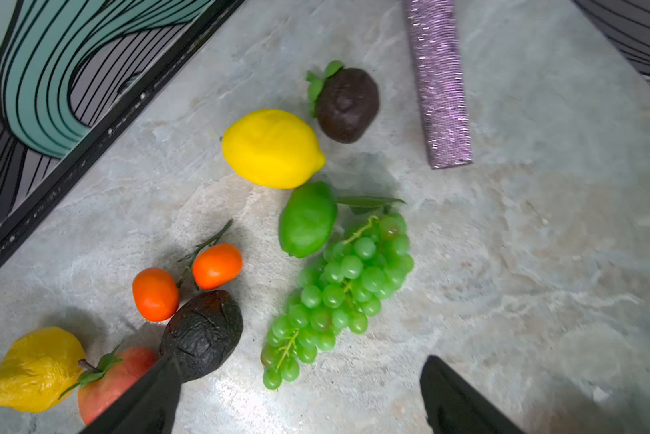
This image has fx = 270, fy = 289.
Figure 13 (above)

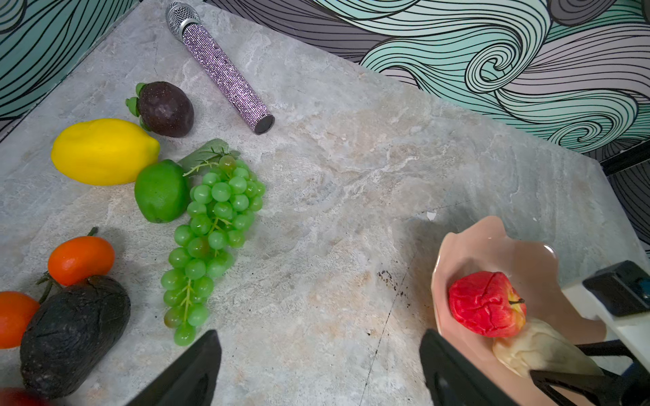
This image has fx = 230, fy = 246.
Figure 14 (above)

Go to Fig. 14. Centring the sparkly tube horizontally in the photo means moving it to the right.
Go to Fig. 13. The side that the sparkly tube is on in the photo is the right.
